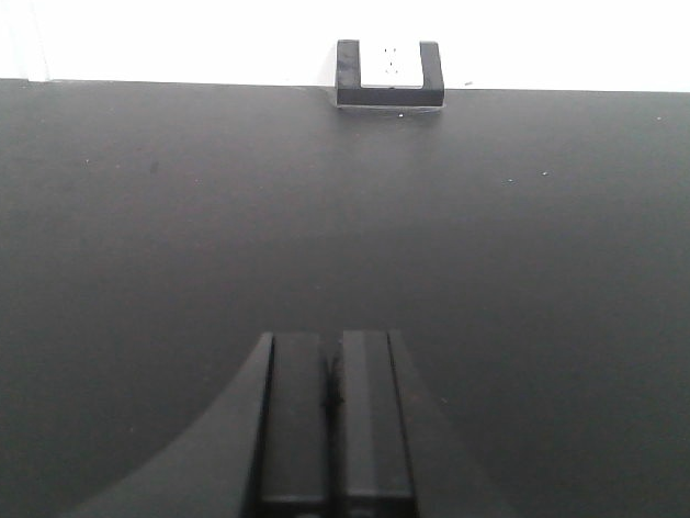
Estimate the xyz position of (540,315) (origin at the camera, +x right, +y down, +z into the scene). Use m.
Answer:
(0.131, 0.038, 0.373)

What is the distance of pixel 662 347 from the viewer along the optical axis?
0.351 m

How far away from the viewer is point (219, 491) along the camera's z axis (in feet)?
0.230

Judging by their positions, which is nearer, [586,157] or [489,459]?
[489,459]

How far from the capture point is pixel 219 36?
743 millimetres

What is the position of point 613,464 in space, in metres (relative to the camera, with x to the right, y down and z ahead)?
(0.133, 0.102, 0.279)

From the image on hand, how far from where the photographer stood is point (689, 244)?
17.97 inches

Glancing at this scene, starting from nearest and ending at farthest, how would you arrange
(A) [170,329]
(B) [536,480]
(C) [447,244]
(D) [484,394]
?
(B) [536,480], (D) [484,394], (A) [170,329], (C) [447,244]

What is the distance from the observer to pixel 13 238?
42.1cm

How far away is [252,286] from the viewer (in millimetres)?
385

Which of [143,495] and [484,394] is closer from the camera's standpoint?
[143,495]

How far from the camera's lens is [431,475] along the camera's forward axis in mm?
77

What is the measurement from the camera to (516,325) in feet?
1.190

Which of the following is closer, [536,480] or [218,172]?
[536,480]

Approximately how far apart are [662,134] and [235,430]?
72.9 cm

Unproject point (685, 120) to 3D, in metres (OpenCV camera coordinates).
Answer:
(0.439, -0.180, 0.710)

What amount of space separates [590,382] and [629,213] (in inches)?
9.29

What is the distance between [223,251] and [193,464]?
353 millimetres

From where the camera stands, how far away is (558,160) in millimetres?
592

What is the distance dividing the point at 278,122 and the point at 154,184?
0.206 m

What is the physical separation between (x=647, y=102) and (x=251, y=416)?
0.838 metres

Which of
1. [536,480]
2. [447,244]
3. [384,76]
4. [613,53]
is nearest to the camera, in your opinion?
[536,480]

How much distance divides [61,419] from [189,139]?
38.4 centimetres
